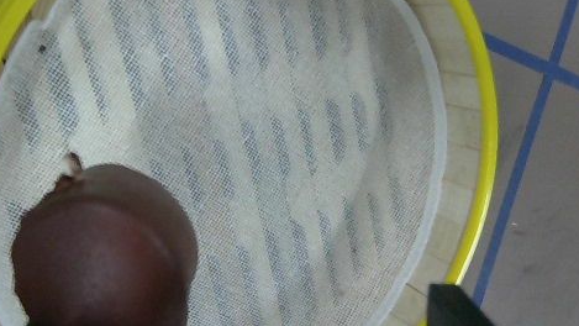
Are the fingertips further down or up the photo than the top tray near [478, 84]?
The fingertips are further down in the photo.

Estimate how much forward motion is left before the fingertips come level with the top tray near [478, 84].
It's 8.8 centimetres.

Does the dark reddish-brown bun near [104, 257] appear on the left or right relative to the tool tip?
Pretty sure it's left.

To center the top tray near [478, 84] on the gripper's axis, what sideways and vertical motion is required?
It's 10.5 centimetres to the right and 5.2 centimetres up.

